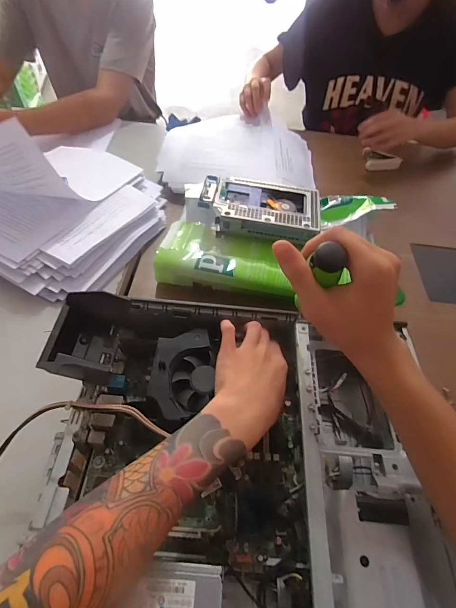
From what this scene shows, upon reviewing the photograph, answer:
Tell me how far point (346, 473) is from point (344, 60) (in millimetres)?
1089

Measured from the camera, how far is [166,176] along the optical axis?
27.09 inches

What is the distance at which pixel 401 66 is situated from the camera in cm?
91.9

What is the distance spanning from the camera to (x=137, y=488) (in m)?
0.250

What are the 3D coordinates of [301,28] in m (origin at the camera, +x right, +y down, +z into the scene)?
(0.209, -0.789, 0.978)

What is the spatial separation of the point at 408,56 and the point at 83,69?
35.96 inches

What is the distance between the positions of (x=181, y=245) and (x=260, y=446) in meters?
0.311

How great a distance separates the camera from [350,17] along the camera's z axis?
2.984ft

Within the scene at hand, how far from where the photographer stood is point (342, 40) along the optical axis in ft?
3.114

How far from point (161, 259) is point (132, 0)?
738mm

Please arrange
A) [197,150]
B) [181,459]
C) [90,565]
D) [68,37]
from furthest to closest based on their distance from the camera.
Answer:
[68,37] > [197,150] > [181,459] > [90,565]

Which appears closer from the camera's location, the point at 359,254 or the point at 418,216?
the point at 359,254

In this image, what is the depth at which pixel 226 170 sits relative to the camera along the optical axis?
0.695m

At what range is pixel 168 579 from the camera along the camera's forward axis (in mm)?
254

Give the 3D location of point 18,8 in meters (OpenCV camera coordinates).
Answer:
(-0.559, -0.786, 0.900)

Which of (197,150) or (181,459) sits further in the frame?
(197,150)

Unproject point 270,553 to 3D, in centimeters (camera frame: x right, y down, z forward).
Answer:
(4.4, 25.7, 34.3)

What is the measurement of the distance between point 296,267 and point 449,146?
1028 millimetres

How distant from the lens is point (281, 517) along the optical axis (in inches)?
14.20

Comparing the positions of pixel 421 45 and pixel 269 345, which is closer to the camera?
pixel 269 345

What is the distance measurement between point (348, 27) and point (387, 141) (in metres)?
0.399

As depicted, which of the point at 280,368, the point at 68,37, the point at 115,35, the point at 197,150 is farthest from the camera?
the point at 68,37

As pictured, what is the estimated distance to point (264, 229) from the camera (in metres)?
0.519
